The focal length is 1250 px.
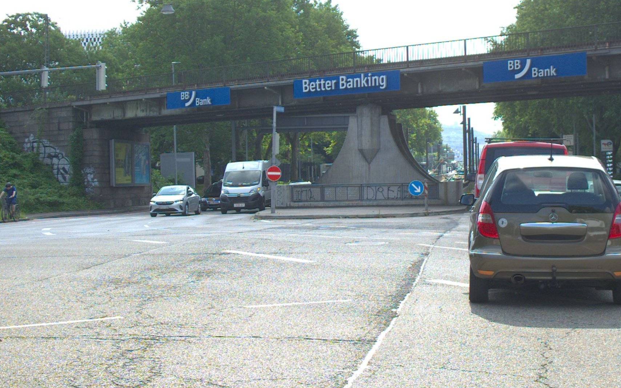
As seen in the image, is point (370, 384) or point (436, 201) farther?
point (436, 201)

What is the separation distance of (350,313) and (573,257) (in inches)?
96.6

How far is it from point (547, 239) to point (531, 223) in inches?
9.3

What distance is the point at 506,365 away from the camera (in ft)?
33.7

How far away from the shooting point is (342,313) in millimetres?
13608

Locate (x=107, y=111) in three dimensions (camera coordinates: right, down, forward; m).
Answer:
(-12.24, -4.92, 75.09)

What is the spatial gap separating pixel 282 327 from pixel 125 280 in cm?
516

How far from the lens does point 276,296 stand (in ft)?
49.8

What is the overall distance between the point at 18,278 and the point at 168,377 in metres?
8.86

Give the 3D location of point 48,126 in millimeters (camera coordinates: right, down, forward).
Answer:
(-16295, -4150, 77527)

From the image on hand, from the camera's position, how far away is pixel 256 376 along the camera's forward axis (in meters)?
9.68

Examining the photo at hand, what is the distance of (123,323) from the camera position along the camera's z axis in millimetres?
12880

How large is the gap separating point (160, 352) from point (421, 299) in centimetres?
479

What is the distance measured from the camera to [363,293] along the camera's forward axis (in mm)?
15422

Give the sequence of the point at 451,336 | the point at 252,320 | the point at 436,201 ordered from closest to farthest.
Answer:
the point at 451,336
the point at 252,320
the point at 436,201

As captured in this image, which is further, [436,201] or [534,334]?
[436,201]

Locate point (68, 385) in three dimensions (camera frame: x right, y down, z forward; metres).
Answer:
(-1.85, 1.45, 9.49)

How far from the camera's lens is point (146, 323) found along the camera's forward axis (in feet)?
42.0

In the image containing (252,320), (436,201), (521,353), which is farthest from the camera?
(436,201)

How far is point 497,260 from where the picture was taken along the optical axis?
1347 cm

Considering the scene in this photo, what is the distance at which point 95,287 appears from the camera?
16.2m

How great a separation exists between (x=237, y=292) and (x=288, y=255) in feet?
17.4

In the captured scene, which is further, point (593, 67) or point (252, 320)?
point (593, 67)
